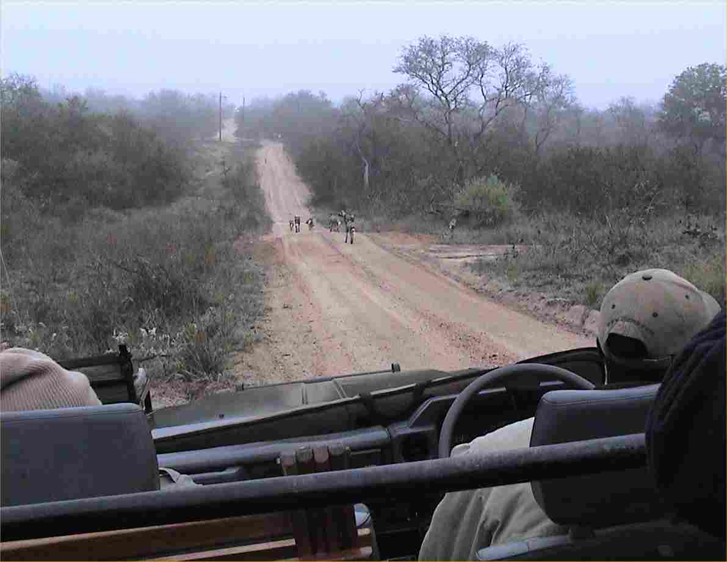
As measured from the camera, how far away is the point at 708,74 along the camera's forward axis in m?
32.5

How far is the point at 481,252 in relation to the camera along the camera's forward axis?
1502 cm

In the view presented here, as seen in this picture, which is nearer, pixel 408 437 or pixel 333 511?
pixel 333 511

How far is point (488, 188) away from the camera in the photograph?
2052 cm

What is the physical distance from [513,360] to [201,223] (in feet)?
42.8

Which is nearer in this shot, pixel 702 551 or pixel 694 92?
pixel 702 551

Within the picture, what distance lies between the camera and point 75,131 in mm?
28422

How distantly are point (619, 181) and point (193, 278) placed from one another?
559 inches

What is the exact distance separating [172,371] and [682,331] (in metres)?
5.93

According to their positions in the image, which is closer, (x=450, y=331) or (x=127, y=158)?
(x=450, y=331)

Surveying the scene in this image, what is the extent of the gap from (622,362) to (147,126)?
40.1m

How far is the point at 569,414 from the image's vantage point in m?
1.29

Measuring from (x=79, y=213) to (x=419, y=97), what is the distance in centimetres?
1606

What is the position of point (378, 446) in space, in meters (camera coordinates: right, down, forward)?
(0.05, 0.59, 2.52)

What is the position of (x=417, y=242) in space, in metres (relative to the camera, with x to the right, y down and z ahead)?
(1.33, -0.95, 17.44)

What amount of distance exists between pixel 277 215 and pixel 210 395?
26.3m

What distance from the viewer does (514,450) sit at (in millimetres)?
1113

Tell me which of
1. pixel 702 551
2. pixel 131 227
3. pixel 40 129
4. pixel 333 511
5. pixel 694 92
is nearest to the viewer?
pixel 702 551

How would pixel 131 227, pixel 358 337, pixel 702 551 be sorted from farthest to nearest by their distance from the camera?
pixel 131 227 → pixel 358 337 → pixel 702 551

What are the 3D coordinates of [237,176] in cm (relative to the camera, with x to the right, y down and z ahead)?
(-700, -581, 3922)

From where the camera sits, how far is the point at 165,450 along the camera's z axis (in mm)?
2561

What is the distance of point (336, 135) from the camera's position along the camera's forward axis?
1476 inches

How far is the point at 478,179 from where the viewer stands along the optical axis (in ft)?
72.9
